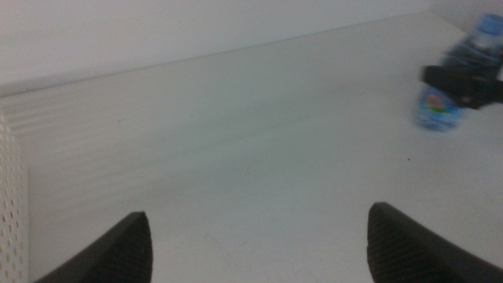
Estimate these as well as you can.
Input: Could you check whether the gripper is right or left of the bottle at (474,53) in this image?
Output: Left
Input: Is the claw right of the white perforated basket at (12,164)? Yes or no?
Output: Yes
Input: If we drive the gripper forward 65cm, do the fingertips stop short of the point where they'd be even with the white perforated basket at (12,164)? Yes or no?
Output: No
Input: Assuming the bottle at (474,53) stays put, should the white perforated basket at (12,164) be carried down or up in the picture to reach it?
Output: Up
